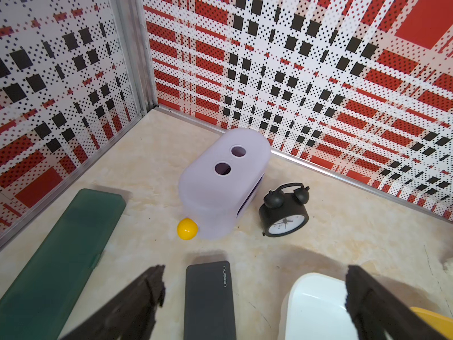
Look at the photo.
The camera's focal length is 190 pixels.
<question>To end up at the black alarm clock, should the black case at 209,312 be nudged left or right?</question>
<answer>right</answer>
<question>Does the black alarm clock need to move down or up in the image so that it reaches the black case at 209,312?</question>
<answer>down</answer>
